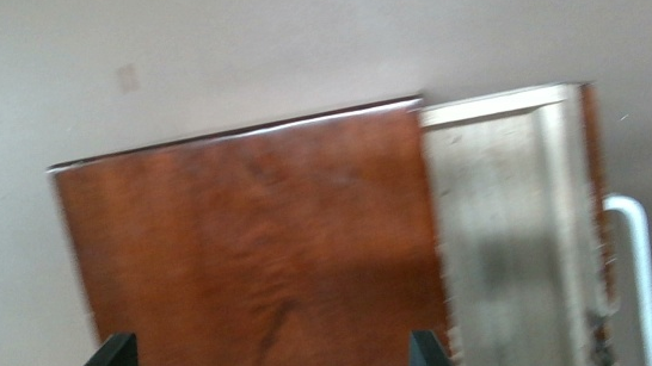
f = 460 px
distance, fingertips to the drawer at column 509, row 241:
10 inches
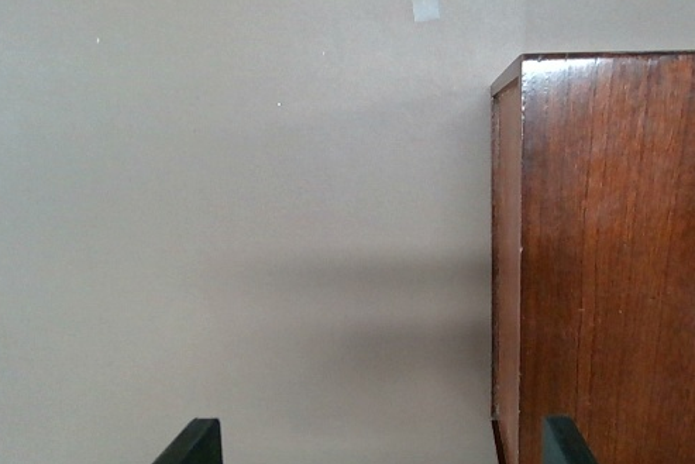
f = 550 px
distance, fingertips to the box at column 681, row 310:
9 inches
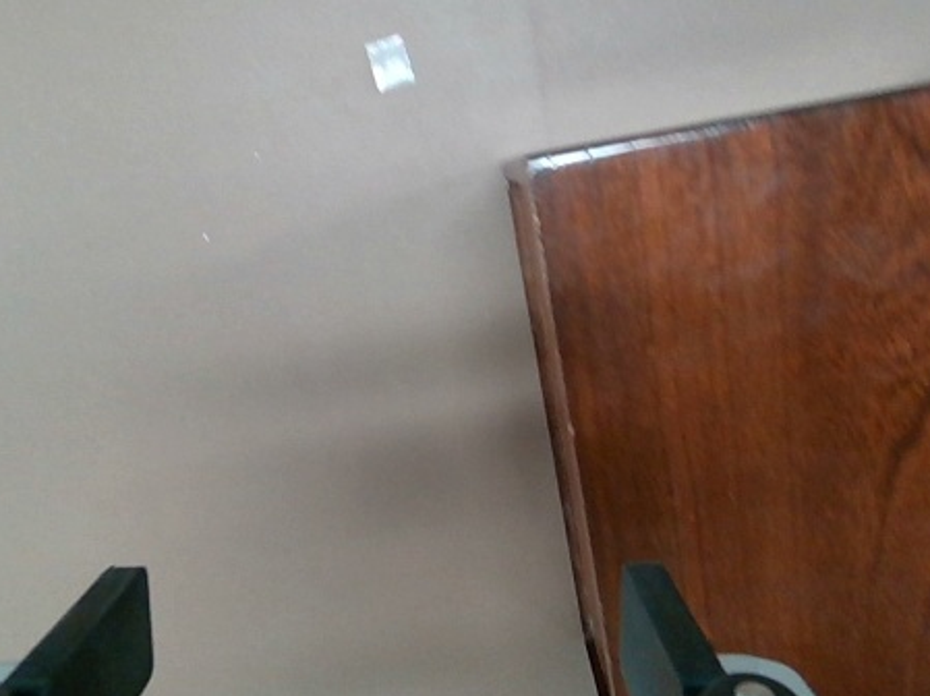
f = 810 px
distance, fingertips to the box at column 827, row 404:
9 inches
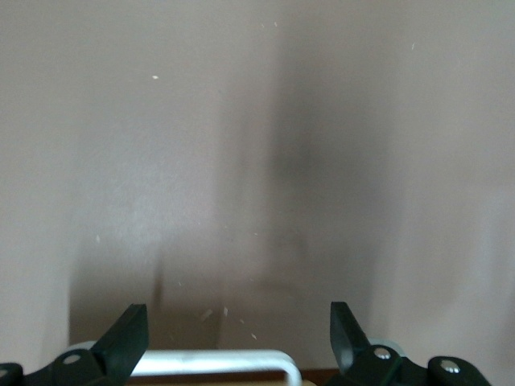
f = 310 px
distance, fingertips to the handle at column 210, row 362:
3 inches
